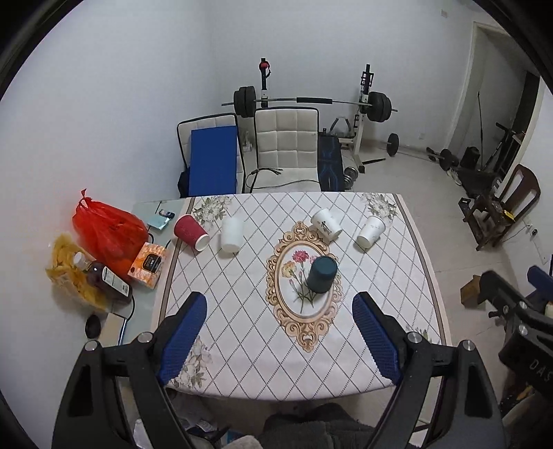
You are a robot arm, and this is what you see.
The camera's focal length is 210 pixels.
Okay, pixel 323,298 versus pixel 333,241: which one's closer to the camera? Tell me briefly.
Pixel 323,298 is nearer the lens.
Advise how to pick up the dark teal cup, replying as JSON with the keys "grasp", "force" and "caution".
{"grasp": "hold it by opposite sides", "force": "gentle", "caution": "lift it clear of the table before moving sideways so it does not drag the cloth"}
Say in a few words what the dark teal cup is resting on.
The patterned tablecloth
Which one is farther, camera-wise: the dark teal cylindrical cup near 322,275 or pixel 392,184? Tell me briefly.
Pixel 392,184 is further away.
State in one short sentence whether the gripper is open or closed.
The gripper is open.
